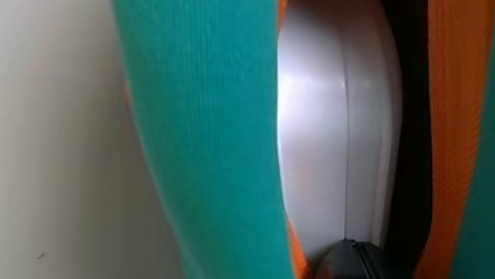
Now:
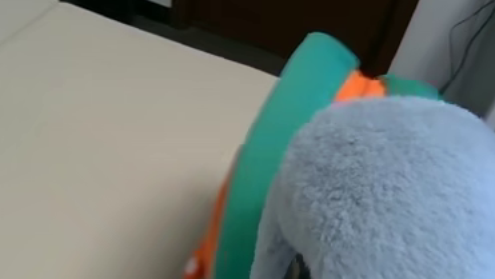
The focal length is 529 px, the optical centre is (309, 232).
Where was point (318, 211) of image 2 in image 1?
moved
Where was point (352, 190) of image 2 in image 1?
moved
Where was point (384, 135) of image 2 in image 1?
out of view
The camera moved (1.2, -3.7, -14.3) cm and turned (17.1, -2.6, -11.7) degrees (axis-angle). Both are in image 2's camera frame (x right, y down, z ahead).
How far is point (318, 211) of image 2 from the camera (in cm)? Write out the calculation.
Match in image 1: it moved, so can't triangulate
Depth by eye ~ 9.6 cm
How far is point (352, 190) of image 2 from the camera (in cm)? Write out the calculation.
Match in image 1: it moved, so can't triangulate
Depth by eye ~ 9.4 cm
